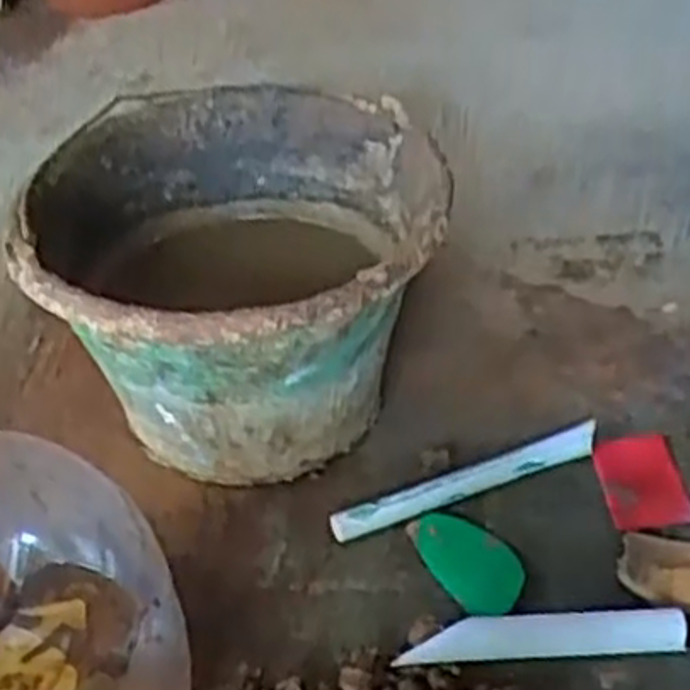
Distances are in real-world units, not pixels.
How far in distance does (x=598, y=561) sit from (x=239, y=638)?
20.6 cm

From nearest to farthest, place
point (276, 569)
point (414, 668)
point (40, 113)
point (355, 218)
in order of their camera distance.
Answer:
point (414, 668)
point (276, 569)
point (355, 218)
point (40, 113)

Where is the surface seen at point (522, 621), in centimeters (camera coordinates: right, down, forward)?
(8.9, 13.9, 58.8)

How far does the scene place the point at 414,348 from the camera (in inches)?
30.85

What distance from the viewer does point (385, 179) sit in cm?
73.7

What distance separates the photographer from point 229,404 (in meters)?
0.647

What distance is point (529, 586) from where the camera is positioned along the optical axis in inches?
24.98

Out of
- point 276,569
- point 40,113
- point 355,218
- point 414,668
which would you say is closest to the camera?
point 414,668

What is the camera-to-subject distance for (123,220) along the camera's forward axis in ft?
2.542

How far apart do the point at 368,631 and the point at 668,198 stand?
44.1cm

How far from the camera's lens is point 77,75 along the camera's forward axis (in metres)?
1.212

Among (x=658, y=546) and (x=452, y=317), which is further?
(x=452, y=317)

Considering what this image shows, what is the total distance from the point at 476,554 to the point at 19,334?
404 mm

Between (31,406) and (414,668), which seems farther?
(31,406)

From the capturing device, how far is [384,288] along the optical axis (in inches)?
23.66

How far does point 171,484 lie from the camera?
28.50 inches

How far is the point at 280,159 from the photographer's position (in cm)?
78.7

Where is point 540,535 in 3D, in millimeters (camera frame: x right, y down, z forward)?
(111, 109, 667)

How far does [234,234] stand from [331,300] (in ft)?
0.777

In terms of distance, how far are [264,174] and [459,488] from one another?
0.844 feet

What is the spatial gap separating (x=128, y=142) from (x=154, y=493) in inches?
9.20

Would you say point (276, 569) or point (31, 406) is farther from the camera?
point (31, 406)

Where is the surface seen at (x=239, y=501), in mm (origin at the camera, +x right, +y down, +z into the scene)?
(-65, 96, 710)
